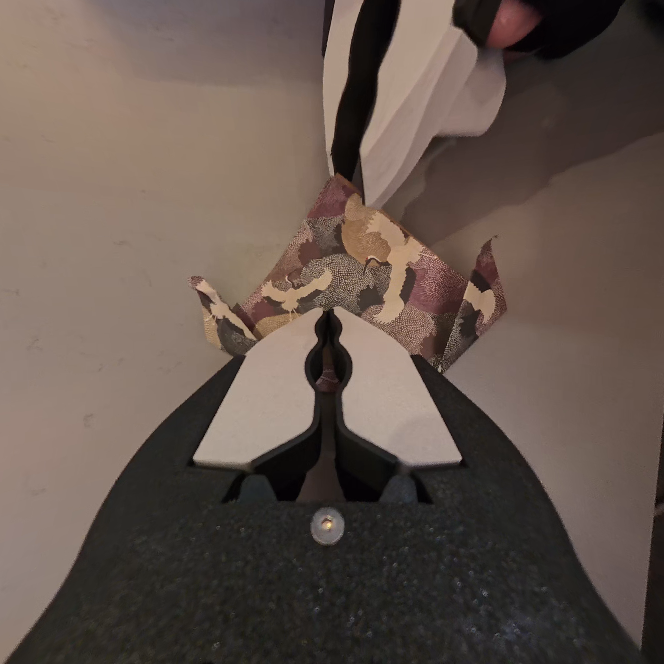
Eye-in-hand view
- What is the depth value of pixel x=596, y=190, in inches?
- 6 inches
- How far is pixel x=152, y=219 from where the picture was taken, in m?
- 0.16 metres
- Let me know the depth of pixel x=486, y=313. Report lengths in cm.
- 12 centimetres
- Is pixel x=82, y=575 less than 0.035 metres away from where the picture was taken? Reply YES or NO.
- NO
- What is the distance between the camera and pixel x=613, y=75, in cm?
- 15 centimetres
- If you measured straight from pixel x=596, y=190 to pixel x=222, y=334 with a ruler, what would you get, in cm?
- 21 centimetres
